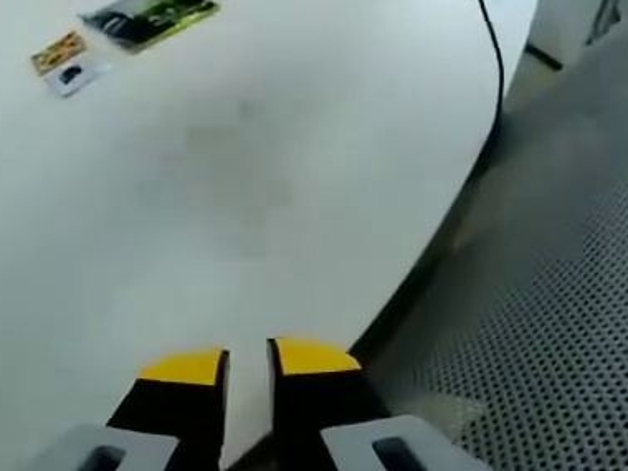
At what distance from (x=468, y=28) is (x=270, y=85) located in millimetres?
269

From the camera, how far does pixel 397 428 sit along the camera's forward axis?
0.201ft

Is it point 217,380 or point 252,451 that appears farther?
point 252,451

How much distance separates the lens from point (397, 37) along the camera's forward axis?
302 millimetres

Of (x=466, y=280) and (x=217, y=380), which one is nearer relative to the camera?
(x=217, y=380)

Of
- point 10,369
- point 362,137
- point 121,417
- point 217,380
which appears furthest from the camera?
point 362,137

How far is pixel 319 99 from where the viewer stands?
0.243 m

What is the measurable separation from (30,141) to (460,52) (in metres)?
0.408

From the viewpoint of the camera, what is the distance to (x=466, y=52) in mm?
304

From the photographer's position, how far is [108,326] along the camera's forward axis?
153mm

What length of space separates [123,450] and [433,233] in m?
0.184

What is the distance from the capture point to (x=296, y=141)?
8.74 inches

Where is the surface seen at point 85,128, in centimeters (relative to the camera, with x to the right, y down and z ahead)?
(-17.1, -7.8, 21.4)

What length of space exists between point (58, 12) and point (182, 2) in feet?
0.708

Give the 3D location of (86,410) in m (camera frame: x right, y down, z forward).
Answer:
(-0.104, 0.092, 0.130)

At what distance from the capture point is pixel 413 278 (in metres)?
0.188

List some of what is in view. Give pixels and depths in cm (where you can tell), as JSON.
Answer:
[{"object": "white table", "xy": [207, 197], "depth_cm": 19.5}, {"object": "green-black packet", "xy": [149, 19], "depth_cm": 28.9}, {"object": "small yellow packet", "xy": [61, 57], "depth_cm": 25.9}, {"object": "black cable", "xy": [483, 9]}]

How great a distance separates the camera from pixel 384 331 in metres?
0.174
